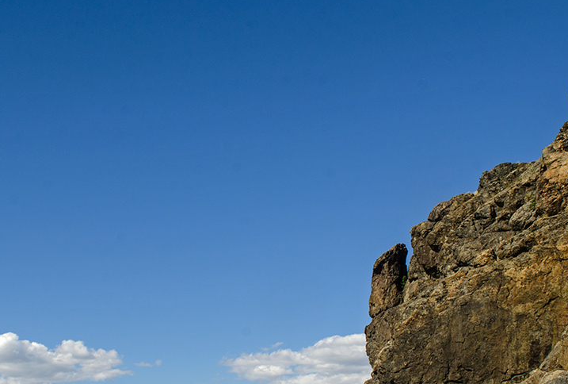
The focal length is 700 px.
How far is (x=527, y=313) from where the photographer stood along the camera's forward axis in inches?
2788

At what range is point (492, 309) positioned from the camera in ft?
241

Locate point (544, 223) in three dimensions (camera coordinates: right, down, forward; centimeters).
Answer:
(2639, 325, 7216)

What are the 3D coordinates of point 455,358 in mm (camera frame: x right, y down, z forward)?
(18732, 18222, 76699)

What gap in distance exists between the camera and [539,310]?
69924mm

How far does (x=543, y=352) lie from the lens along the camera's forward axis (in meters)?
69.2

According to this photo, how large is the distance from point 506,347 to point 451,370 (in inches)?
294

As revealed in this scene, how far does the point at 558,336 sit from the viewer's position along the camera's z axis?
68.4 m

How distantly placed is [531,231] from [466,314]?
11034 millimetres

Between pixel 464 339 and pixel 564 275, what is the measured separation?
13134 millimetres

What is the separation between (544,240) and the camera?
232 ft

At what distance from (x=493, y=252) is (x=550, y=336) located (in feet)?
38.5

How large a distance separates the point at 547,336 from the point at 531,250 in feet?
28.6

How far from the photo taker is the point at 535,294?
70.3 meters

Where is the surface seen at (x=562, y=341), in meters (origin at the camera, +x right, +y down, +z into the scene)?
(24.81, 13.38, 62.88)

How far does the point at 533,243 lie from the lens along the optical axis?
71985 mm

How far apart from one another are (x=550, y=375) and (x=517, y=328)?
1343 centimetres

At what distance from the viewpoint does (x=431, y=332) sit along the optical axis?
7918cm
